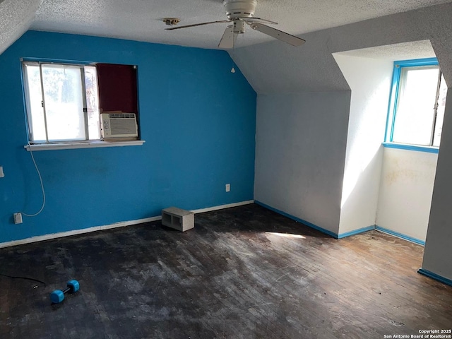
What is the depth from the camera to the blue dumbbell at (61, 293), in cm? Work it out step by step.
Opposite edges: (50, 301), (79, 282)
Physical size across the line of sight ≈ 26.2 cm
Apparent size = sqrt((79 - 50)^2 + (301 - 282)^2) = 35 px
Focal length ≈ 330 px
Distance from the camera = focal length * physical size / apparent size = 330 * 26.2 / 35 = 247.0 cm
